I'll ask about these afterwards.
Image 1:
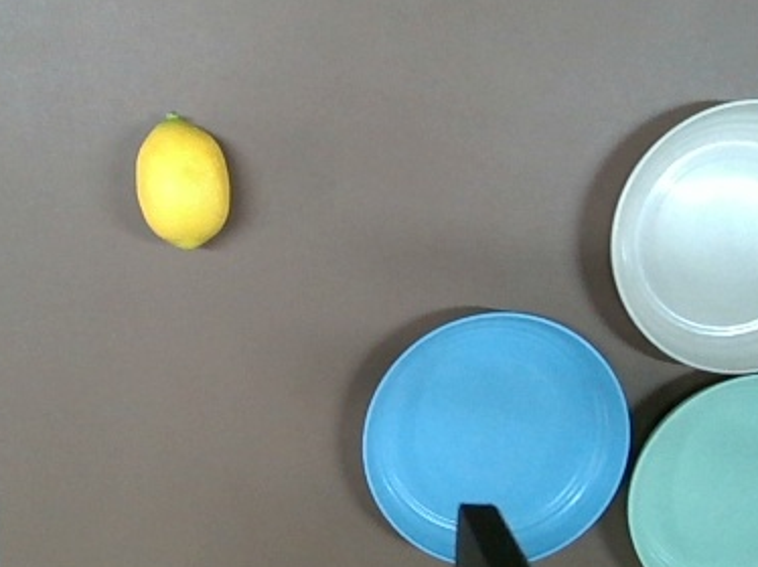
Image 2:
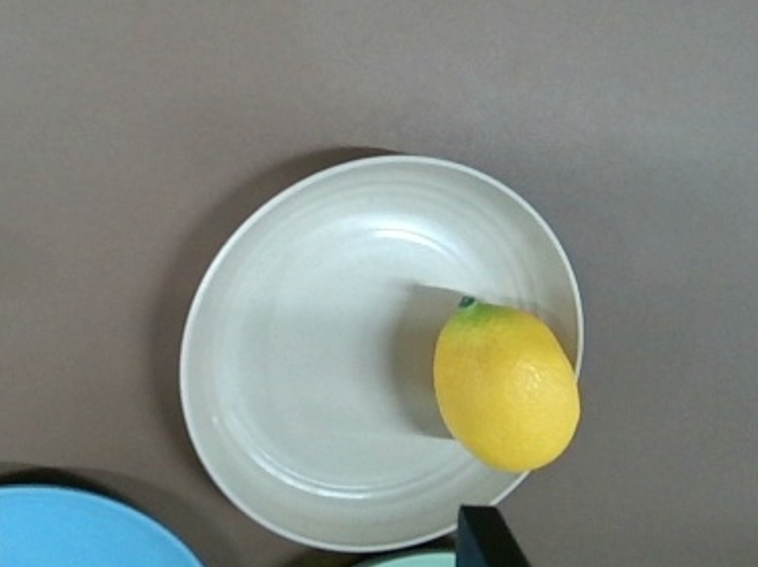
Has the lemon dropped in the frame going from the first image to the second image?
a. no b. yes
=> b. yes
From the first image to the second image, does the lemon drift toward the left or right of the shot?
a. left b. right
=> b. right
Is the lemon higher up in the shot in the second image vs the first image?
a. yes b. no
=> b. no
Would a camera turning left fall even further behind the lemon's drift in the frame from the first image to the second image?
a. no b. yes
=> b. yes
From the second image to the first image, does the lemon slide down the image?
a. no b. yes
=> a. no
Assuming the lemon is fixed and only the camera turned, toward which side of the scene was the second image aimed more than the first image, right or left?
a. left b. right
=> a. left
